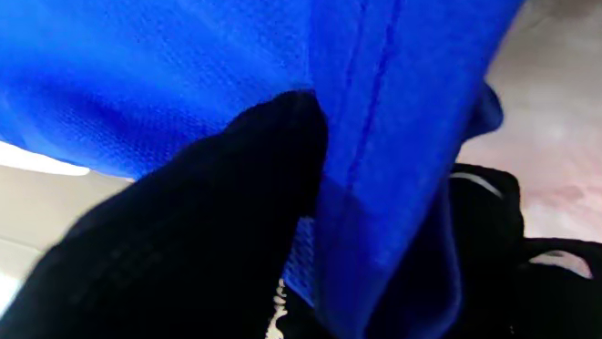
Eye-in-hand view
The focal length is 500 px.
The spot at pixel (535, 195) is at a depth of 16 centimeters.
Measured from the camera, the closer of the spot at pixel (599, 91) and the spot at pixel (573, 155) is the spot at pixel (599, 91).
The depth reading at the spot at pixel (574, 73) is 12 centimeters.
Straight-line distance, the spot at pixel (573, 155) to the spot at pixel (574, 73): 3 centimeters.
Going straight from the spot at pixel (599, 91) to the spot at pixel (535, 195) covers 5 centimeters.
